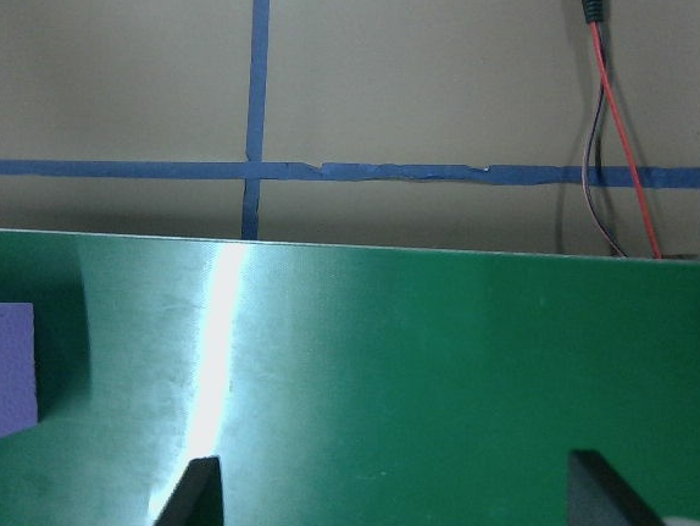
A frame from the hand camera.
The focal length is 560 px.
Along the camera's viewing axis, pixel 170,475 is 26 cm out.
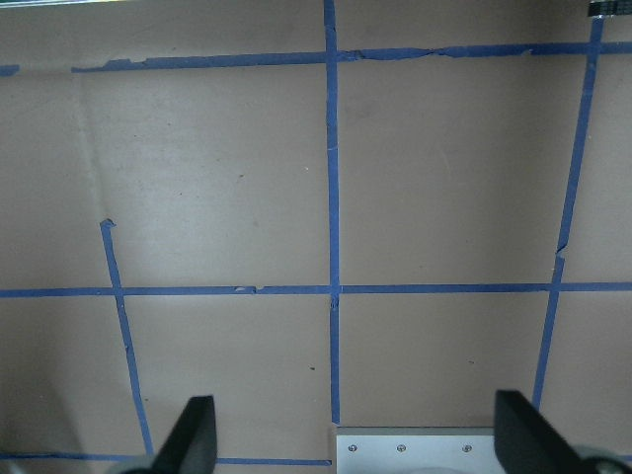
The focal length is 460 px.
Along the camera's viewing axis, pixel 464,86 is 43 cm out.
